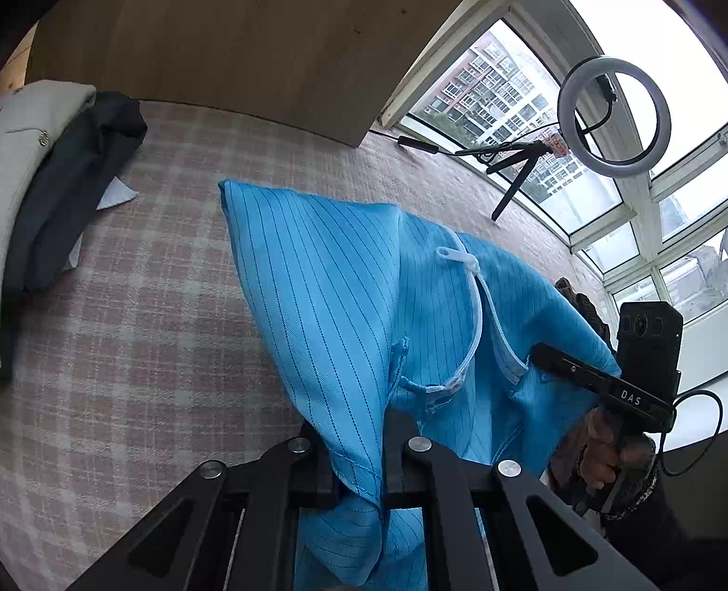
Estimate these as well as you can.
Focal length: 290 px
Query: Order the spot at pixel column 213, row 95 and the spot at pixel column 356, row 382 by distance to the camera: which is closest?
Result: The spot at pixel column 356, row 382
Query: Let me know the depth of the blue jacket located at column 328, row 285.
Result: ~9.6 cm
Query: For the spot at pixel column 149, row 395 and the spot at pixel column 278, row 308, whose distance to the camera is larger?
Result: The spot at pixel column 149, row 395
Query: Seen from the camera, which is farther off, the spot at pixel column 284, row 86 or the spot at pixel column 134, row 225?
Result: The spot at pixel column 284, row 86
Query: depth from camera for the spot at pixel column 264, row 302
Result: ~8.7 cm
Query: I'm wondering how far the spot at pixel column 149, row 395 is from the blue jacket located at column 328, row 285.
Result: ~13.7 cm
